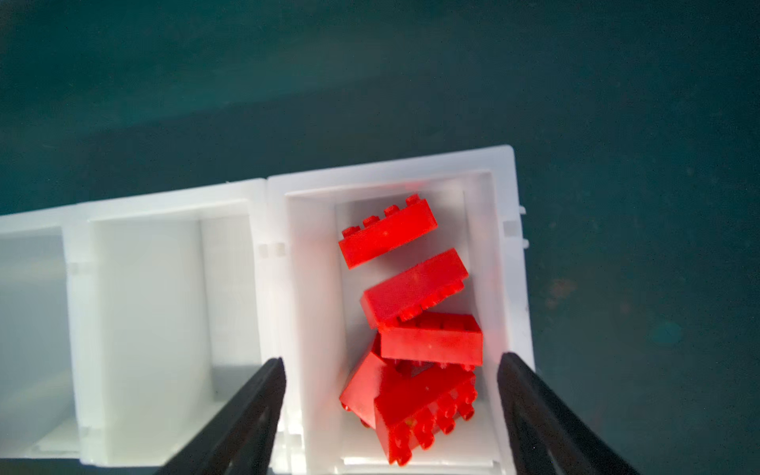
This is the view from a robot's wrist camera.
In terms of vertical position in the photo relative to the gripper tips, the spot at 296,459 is further down.
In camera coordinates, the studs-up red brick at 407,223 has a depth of 0.164 m.
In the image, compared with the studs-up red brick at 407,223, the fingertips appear lower.
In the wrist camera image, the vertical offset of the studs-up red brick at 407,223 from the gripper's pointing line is 0.012 m up.
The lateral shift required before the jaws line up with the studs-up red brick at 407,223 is 0.018 m to the right.
